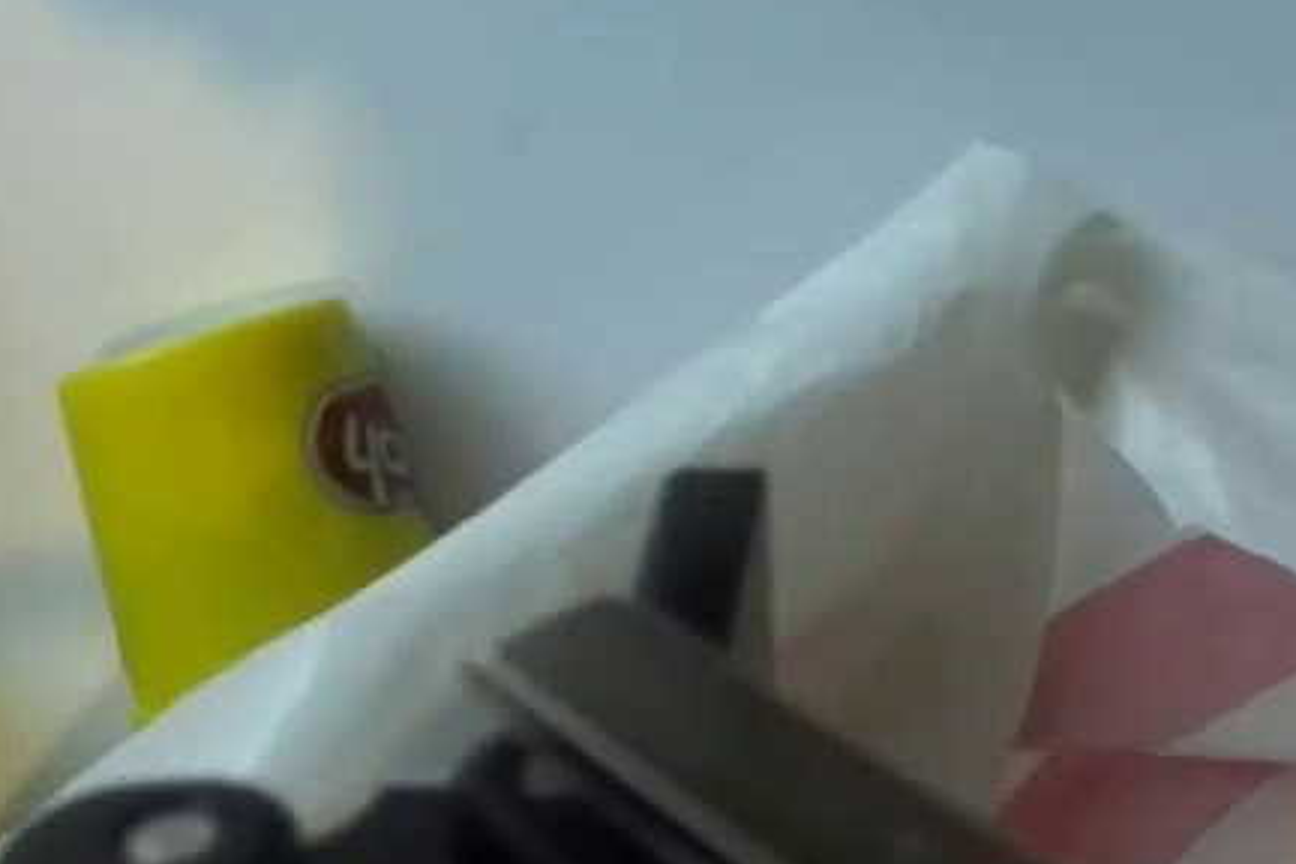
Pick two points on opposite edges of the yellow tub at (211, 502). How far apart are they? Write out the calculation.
Physical size ≈ 4.1 cm
Edge pixels: (91, 543), (408, 443)
Size in pixels = sqrt((408 - 91)^2 + (543 - 443)^2) = 332 px
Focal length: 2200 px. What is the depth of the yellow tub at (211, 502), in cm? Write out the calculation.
Distance from the camera = focal length * physical size / size in pixels = 2200 * 4.1 / 332 = 27.2 cm
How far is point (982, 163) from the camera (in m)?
0.30
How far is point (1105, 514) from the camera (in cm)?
29.7
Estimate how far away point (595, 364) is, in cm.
30.8
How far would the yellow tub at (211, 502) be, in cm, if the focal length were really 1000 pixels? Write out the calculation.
Distance from the camera = focal length * physical size / size in pixels = 1000 * 4.1 / 332 = 12.3 cm
